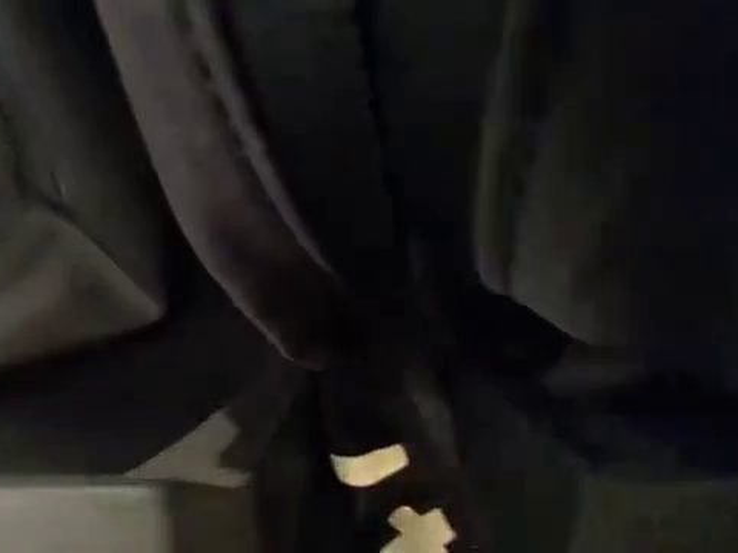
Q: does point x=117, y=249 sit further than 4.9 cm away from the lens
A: Yes.
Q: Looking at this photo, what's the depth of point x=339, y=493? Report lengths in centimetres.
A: Around 10.9 cm.
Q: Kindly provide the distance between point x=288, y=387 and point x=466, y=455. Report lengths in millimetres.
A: Around 38 mm.
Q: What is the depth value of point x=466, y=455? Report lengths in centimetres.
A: Around 9.6 cm.
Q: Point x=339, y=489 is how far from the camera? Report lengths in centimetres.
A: Around 10.9 cm.
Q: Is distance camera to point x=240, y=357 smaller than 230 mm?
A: Yes.
